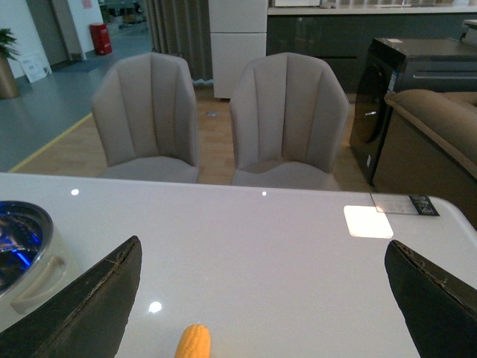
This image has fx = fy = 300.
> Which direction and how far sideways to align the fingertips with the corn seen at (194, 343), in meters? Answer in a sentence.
Relative to the jaws, the side-to-side position of the corn seen at (194, 343) is 0.063 meters left.
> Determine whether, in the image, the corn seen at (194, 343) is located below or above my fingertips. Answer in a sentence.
The corn seen at (194, 343) appears below the fingertips in the image.
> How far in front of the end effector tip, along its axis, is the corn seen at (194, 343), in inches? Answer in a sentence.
Measured along the approach axis, the fingertips are short of the corn seen at (194, 343) by 5.6 inches.
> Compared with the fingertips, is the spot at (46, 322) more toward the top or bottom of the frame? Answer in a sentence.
The spot at (46, 322) is closer to the bottom edge than the fingertips.
